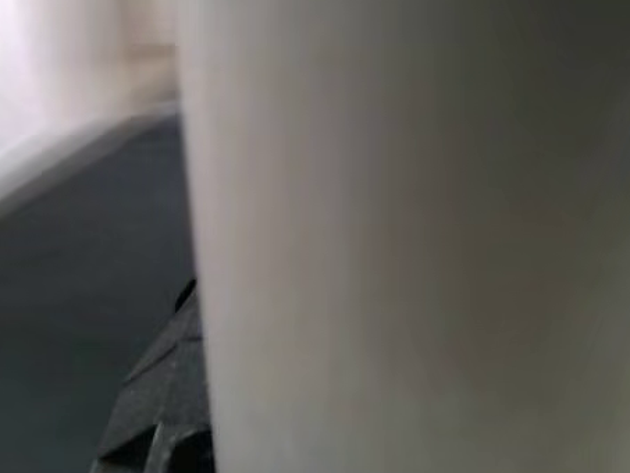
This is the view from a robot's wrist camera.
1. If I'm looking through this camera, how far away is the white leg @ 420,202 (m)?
0.051 m from the camera.
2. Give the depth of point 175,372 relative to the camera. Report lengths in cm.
Roughly 7.2 cm.
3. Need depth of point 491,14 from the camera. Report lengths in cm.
Roughly 4.6 cm from the viewpoint.
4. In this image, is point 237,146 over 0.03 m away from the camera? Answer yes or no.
yes
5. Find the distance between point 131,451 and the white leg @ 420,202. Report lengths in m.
Roughly 0.044 m in a straight line.
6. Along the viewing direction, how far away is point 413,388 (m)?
Approximately 0.058 m.
